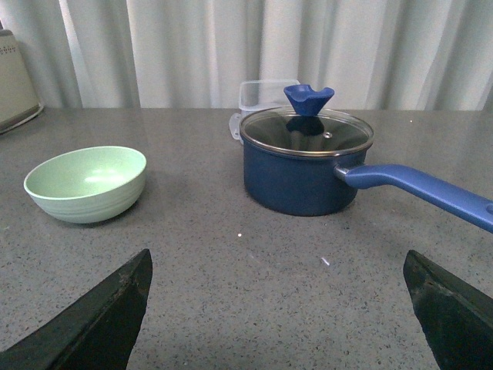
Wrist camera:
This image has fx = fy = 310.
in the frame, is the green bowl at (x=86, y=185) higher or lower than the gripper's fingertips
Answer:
higher
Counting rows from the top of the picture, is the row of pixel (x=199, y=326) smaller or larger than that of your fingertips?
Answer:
larger
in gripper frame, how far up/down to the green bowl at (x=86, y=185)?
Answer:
13.5 centimetres down
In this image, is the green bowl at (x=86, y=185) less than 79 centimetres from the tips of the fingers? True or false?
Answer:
true
